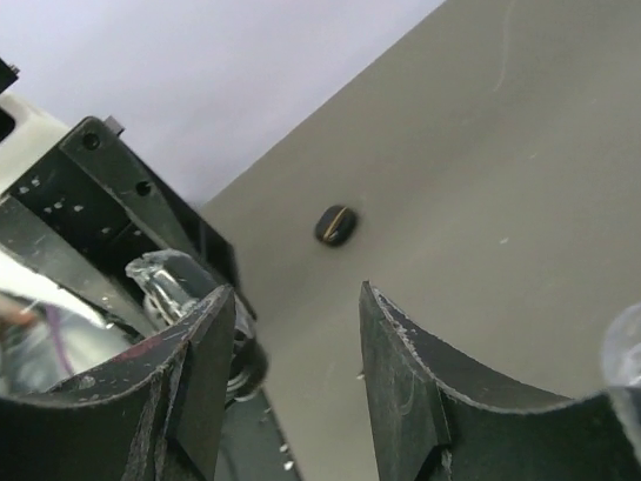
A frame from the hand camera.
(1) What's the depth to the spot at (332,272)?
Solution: 535 mm, roughly.
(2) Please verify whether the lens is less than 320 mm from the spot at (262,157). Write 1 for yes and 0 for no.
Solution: 0
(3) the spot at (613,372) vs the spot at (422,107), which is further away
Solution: The spot at (422,107) is deeper.
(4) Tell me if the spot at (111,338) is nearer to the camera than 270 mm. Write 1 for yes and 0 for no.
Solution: 0
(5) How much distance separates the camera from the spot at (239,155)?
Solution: That's 786 mm.
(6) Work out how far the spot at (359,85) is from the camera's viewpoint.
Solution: Close to 718 mm.
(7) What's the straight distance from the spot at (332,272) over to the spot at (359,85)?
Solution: Roughly 338 mm.
